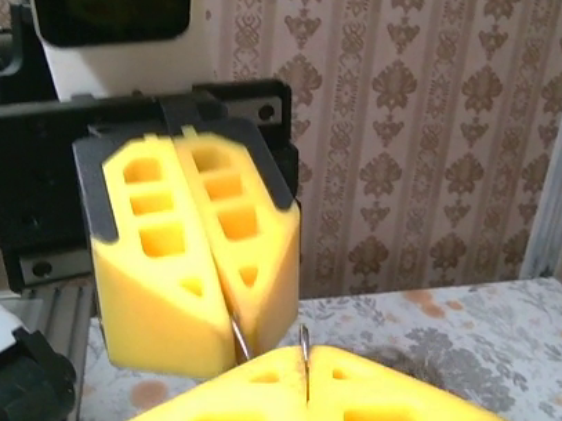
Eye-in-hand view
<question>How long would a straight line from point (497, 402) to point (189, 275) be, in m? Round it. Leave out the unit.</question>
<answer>0.59</answer>
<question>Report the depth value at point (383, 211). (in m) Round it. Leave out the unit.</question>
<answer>0.82</answer>
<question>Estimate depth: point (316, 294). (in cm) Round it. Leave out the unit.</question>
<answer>86</answer>
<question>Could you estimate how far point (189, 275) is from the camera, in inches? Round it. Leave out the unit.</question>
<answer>5</answer>
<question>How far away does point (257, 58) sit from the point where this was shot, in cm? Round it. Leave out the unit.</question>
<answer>68</answer>
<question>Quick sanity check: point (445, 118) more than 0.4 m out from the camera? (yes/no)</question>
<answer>yes</answer>
